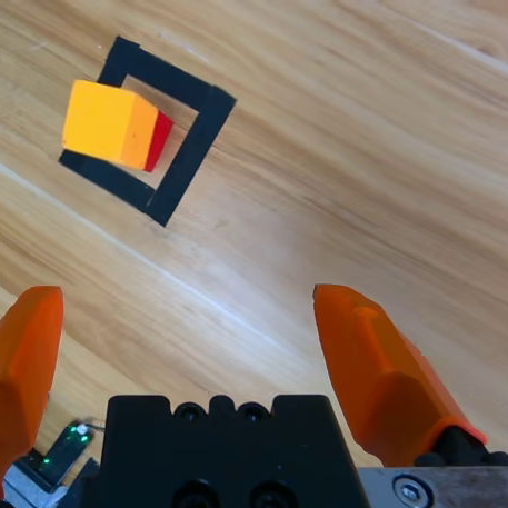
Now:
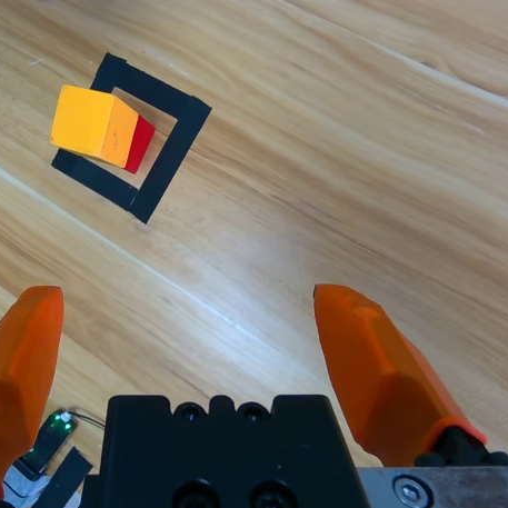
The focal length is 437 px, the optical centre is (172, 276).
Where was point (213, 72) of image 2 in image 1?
[239, 59]
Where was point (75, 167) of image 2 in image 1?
[84, 163]
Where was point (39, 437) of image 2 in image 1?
[54, 448]
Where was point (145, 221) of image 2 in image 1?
[163, 224]
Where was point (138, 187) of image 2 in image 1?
[155, 186]
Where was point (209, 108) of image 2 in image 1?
[234, 100]
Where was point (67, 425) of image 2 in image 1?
[83, 437]
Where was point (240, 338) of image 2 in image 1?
[268, 349]
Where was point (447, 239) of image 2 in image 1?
[497, 246]
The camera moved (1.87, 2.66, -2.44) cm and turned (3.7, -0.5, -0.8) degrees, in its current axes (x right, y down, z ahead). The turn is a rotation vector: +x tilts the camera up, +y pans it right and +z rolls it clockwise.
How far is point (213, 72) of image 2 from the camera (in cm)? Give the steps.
In image 1: (239, 59)
Lens distortion: small
Without the rotation = (239, 59) rotated by (-3.7, 0.5, 0.8) degrees = (244, 94)
Shift in x = 244 - 213 = 31 px
Pixels from centre = 244 - 172 = 72 px
Depth = (focal length · move right - pixels from centre · move ahead) / shift = (437 · 1.87 - 72 · (-2.44)) / 31 = (817.19 - (-175.68)) / 31 = 992.87 / 31 = 32.0 cm
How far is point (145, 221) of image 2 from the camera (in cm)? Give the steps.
In image 1: (163, 224)
Lens distortion: small
Without the rotation = (163, 224) rotated by (-3.7, 0.5, 0.8) degrees = (167, 252)
Shift in y = 252 - 221 = 31 px
Pixels from centre = 252 - 276 = -24 px
Depth = (focal length · move down - pixels from centre · move ahead) / shift = (437 · 2.66 - (-24) · (-2.44)) / 31 = (1162.42 - 58.56) / 31 = 1103.86 / 31 = 35.6 cm
